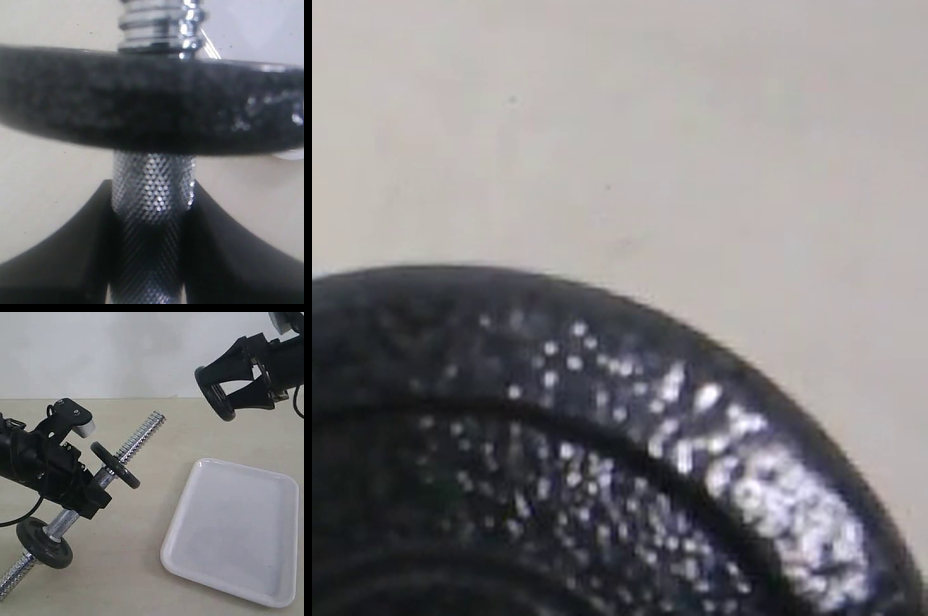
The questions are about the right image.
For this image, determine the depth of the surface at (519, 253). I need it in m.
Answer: 0.481 m
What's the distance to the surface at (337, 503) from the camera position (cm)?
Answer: 11.0 cm
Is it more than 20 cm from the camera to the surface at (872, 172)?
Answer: yes
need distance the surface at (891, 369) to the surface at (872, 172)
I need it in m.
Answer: 0.063 m
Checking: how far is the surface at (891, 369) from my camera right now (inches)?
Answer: 14.3 in
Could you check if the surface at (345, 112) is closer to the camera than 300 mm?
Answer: no
